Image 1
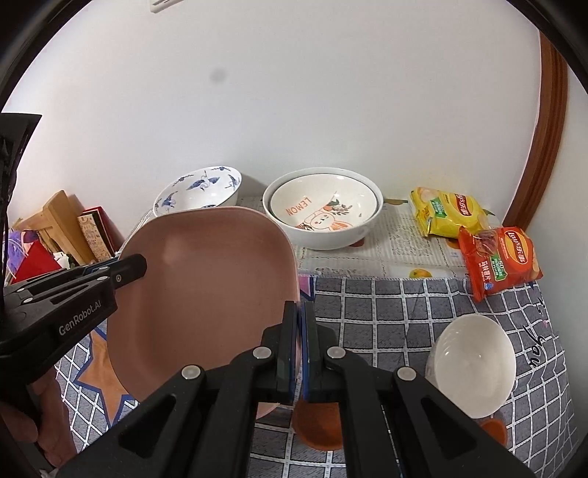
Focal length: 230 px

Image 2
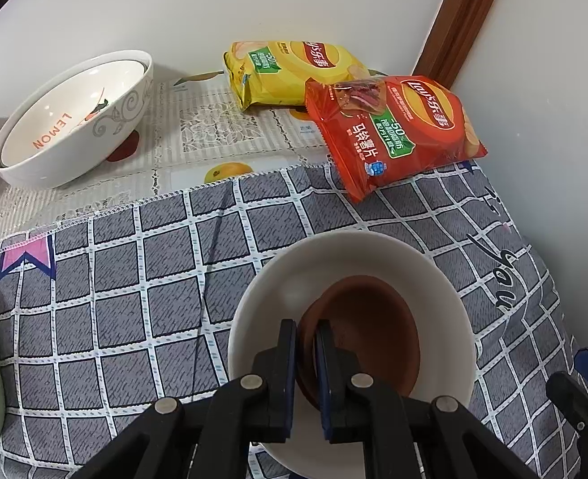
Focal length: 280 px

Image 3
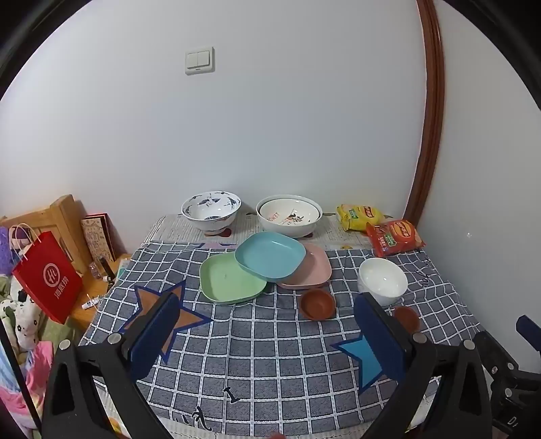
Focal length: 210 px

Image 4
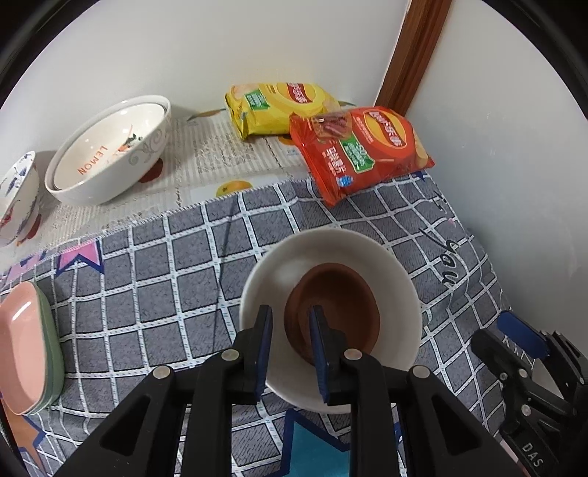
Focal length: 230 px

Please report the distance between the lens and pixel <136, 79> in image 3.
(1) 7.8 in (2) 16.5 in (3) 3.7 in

2

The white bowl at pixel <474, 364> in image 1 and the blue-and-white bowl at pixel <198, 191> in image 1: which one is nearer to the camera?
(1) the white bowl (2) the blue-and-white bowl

1

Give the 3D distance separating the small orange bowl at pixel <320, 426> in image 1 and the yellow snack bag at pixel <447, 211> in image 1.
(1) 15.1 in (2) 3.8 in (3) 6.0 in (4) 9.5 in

1

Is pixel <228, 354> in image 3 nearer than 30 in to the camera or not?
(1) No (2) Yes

2

